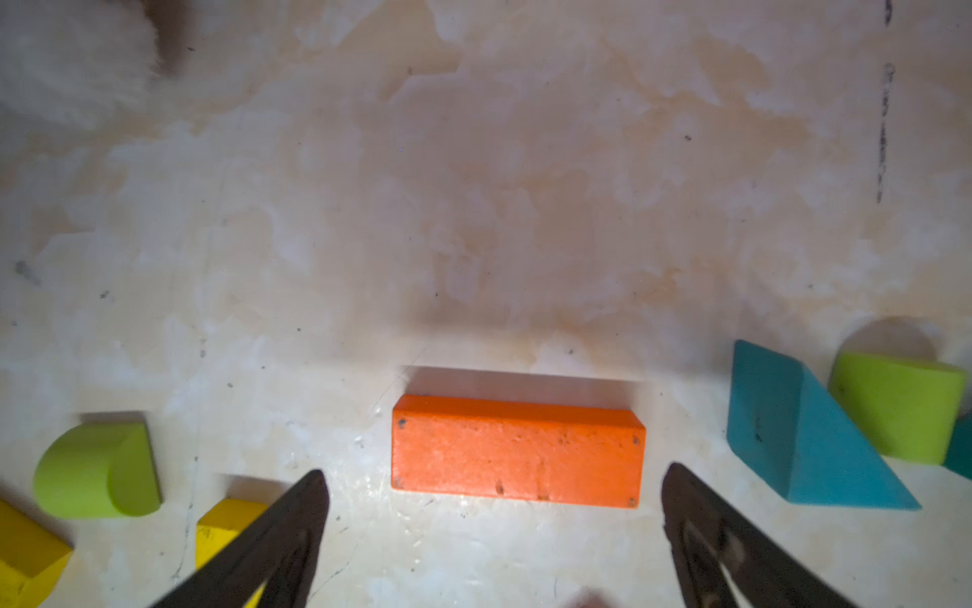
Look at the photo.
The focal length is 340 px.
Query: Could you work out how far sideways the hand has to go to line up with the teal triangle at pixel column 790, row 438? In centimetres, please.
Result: right: 9.5 cm
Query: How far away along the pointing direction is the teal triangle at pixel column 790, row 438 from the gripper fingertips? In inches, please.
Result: 0.6 in
